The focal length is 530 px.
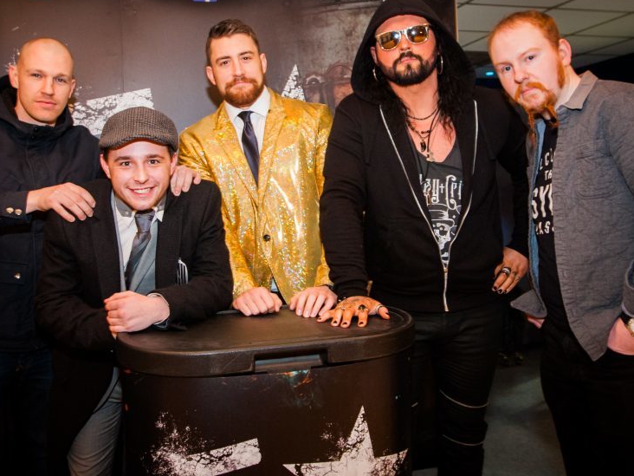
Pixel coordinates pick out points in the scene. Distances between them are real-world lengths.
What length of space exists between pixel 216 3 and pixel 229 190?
1.56 metres

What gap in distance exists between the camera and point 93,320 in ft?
4.58

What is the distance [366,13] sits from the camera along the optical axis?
10.6 feet

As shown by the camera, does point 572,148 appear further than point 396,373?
Yes

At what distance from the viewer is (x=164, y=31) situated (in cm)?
295

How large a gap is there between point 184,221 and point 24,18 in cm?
199

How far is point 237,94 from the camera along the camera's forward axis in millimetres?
2050

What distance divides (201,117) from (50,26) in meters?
0.92

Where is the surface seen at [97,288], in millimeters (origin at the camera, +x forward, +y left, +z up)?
(1515, 642, -147)

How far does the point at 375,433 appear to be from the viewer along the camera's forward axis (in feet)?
3.56

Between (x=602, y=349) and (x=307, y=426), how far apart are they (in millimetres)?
947

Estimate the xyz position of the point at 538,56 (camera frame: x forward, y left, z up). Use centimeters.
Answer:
(160, -65, 53)

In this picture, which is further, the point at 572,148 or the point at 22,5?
the point at 22,5

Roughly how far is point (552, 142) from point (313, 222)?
86cm

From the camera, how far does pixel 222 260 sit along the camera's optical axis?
1.63m

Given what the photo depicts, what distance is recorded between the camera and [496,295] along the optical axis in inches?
76.4

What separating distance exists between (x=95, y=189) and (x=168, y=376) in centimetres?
82

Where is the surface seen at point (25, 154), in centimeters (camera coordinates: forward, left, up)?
(194, 109, 31)

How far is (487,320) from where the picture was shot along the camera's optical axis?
186 centimetres

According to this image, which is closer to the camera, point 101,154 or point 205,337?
point 205,337

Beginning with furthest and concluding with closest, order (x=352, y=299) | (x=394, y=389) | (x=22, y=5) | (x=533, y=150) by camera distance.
(x=22, y=5), (x=533, y=150), (x=352, y=299), (x=394, y=389)

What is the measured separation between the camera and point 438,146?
6.25 feet

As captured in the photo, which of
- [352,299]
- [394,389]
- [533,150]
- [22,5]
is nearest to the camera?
[394,389]
